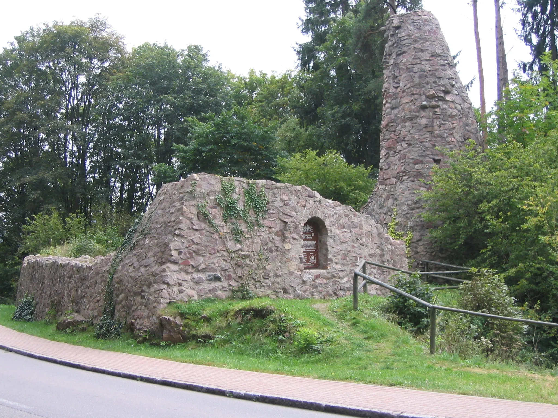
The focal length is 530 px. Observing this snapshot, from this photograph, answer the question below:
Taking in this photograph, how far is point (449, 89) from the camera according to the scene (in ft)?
74.7

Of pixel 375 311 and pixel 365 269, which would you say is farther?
pixel 365 269

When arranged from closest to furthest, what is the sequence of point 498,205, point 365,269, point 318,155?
1. point 365,269
2. point 498,205
3. point 318,155

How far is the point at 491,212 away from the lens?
18.0 metres

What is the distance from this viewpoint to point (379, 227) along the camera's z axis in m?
18.0

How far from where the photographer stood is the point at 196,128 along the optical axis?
29125 mm

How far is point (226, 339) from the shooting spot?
37.5 ft

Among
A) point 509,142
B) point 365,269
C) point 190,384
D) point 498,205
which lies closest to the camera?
point 190,384

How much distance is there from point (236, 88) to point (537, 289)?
90.7ft

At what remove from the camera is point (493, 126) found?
74.5 feet

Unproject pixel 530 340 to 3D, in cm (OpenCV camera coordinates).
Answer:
(683, 356, 1441)

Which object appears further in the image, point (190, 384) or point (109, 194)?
point (109, 194)

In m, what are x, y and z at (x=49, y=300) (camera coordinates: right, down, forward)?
(-7.95, 3.19, 18.44)

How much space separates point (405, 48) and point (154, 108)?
1822 centimetres

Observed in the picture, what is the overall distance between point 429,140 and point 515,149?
414 cm

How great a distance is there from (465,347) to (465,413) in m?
4.70

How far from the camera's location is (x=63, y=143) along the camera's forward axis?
39250 mm

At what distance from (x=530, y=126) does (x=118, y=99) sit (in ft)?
86.7

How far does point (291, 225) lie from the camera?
14766 mm

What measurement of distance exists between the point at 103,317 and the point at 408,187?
44.2ft

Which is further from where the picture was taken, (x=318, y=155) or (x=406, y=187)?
(x=318, y=155)

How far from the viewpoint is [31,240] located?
1178 inches

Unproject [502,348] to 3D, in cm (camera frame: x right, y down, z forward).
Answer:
(473, 296, 1127)
